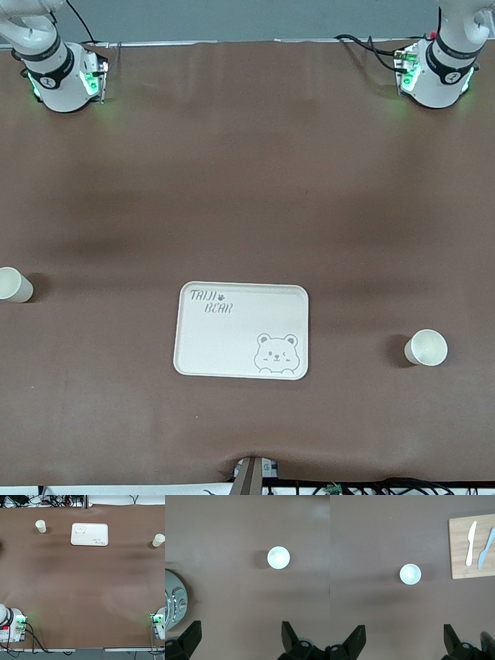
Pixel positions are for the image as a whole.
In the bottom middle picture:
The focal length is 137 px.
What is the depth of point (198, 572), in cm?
55.5
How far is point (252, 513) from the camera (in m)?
0.54
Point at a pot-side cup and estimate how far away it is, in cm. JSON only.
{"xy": [278, 557], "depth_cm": 48.5}
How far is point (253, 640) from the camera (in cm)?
57.7
